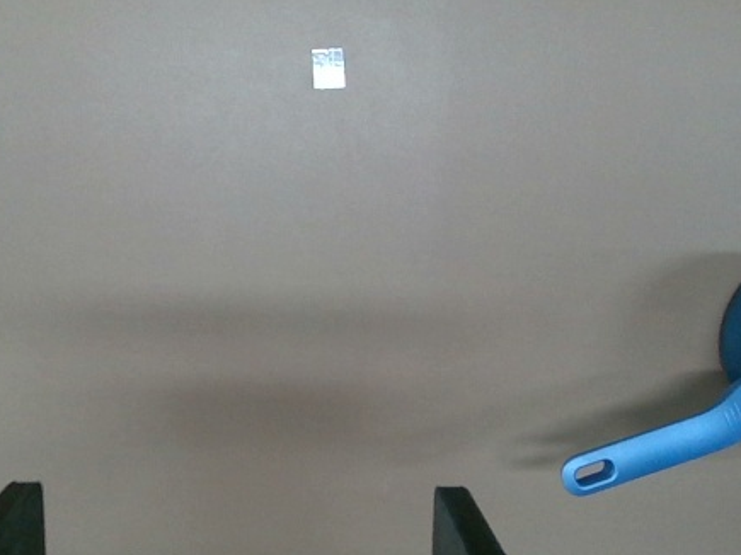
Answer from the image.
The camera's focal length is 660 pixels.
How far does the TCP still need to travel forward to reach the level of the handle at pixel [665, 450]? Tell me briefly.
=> Estimated 0.277 meters.
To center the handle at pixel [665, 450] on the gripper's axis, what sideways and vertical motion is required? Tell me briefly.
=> You'd move 0.271 meters to the right and 0.100 meters down.
